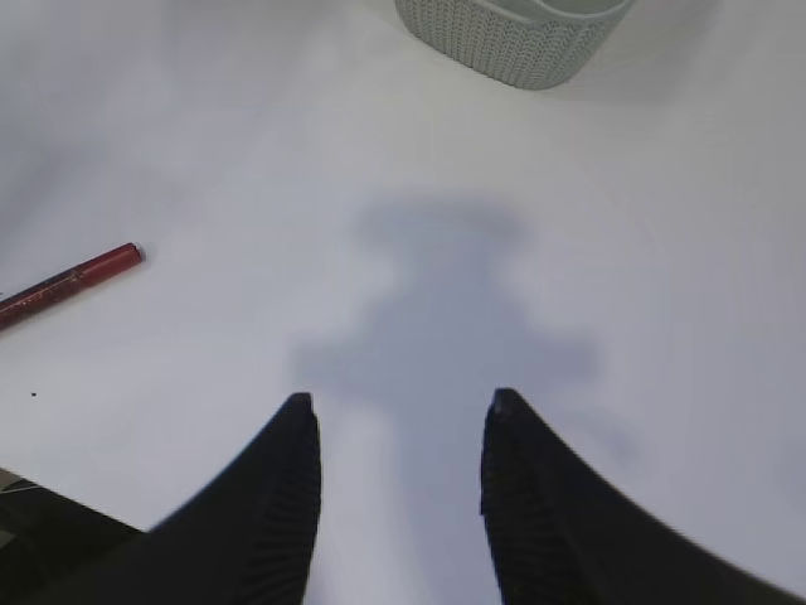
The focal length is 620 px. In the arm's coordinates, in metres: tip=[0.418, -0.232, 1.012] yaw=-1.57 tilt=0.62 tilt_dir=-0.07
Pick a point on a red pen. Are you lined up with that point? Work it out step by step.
Red pen: pixel (63, 286)
Going straight down, the gripper lands at: (371, 401)
Gap right in the picture ≈ -0.171 m
Gap up in the picture ≈ 0.065 m
Picture right, in the arm's axes = (cos(yaw), sin(yaw)) = (cos(-1.57), sin(-1.57)) = (0.001, -1.000)
Picture up, in the arm's axes = (-sin(yaw), cos(yaw)) = (1.000, 0.001)
Move = gap right × picture right + gap up × picture up = -0.171 × (0.001, -1.000) + 0.065 × (1.000, 0.001) = (0.065, 0.171) m
Target = tip + move = (0.418, -0.232) + (0.065, 0.171) = (0.483, -0.061) m
Length of the move = √(0.065² + 0.171²) = 0.183 m
Lined up (within 0.02 m)? 0.183 ≥ 0.02, so no
